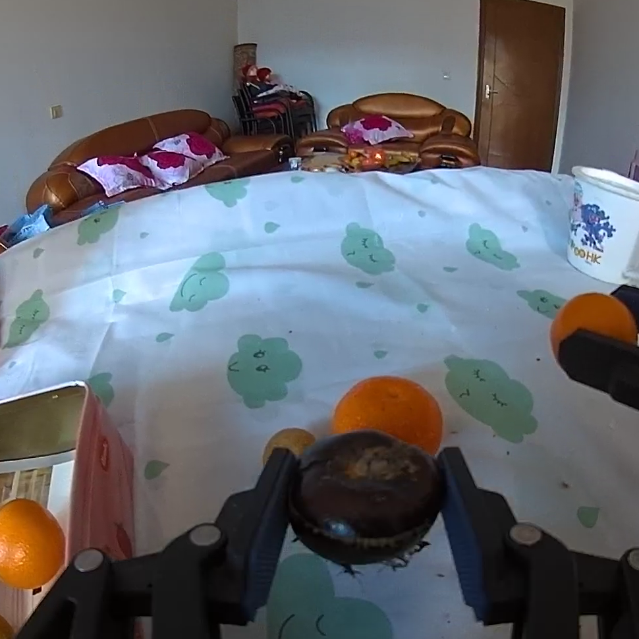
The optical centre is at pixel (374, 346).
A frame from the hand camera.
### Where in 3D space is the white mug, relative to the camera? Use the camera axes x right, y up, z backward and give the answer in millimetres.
(222, 126, -291)

